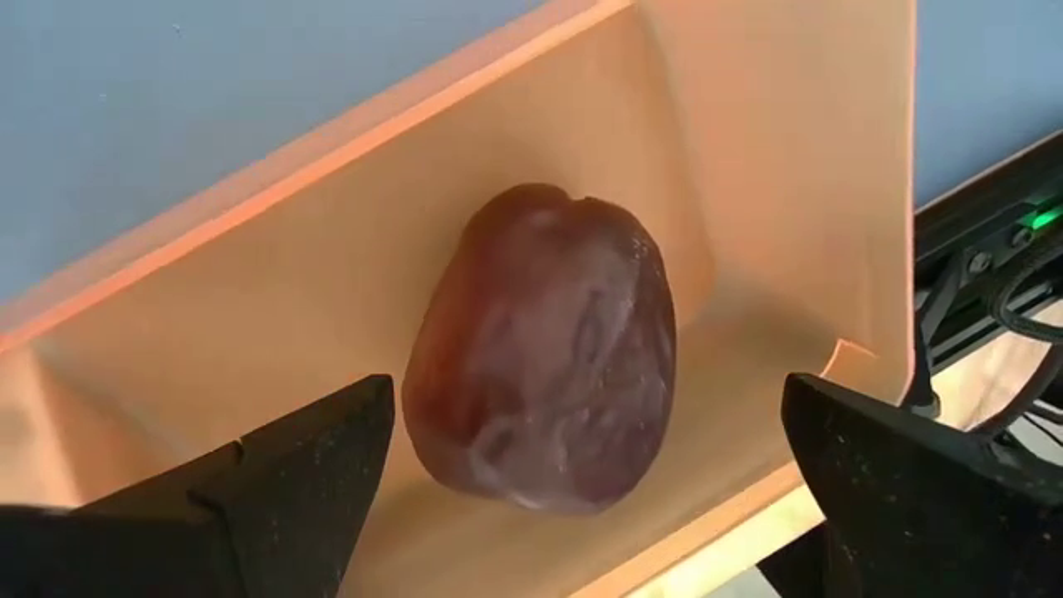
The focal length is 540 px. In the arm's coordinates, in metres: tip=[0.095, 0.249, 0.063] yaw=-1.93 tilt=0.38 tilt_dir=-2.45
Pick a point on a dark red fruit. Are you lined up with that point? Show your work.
Dark red fruit: pixel (567, 329)
Spot straight below the gripper: (555, 340)
Offset right in the picture ≈ 0.003 m
Offset up in the picture ≈ 0.003 m
Picture right, in the arm's axes = (cos(yaw), sin(yaw)) = (cos(-1.93), sin(-1.93)) = (-0.352, -0.936)
Picture up, in the arm's axes = (-sin(yaw), cos(yaw)) = (0.936, -0.352)
Move = offset right × picture right + offset up × picture up = 0.003 × (-0.352, -0.936) + 0.003 × (0.936, -0.352) = (0.002, -0.004) m
New position = tip + move = (0.095, 0.249) + (0.002, -0.004) = (0.097, 0.245) m
Length of the move = √(0.002² + (-0.004)²) = 0.004 m
Lined up (within 0.02 m)? 0.004 < 0.02, so yes
